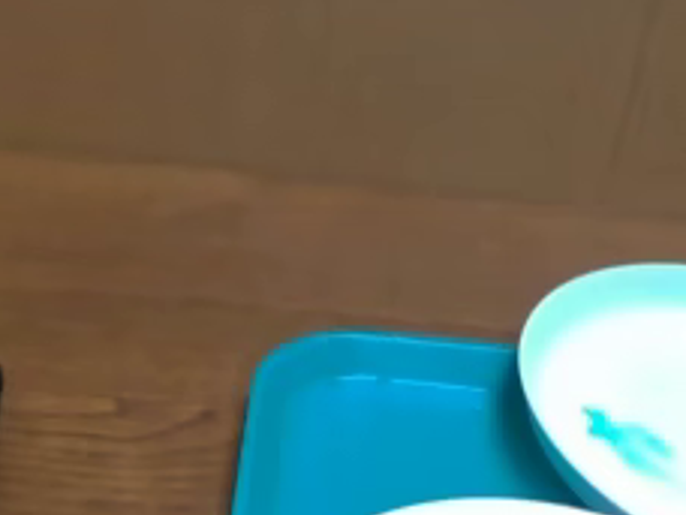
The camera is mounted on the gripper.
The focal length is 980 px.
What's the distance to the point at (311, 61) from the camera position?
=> Approximately 60.0 cm
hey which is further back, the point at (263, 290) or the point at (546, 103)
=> The point at (546, 103)
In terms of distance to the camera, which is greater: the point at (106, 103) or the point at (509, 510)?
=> The point at (106, 103)
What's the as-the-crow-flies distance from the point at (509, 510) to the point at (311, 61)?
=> Approximately 34.7 cm
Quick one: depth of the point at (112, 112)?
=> Approximately 61.7 cm
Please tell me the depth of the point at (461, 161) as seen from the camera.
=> Approximately 62.4 cm
